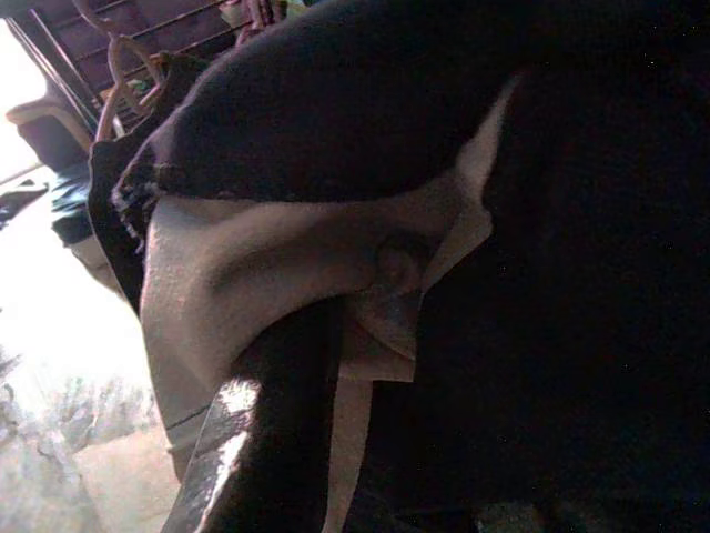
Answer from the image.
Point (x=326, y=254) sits 2.9 inches from the camera.
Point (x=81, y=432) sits 40.2 inches from the camera.
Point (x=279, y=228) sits 2.7 inches from the camera.
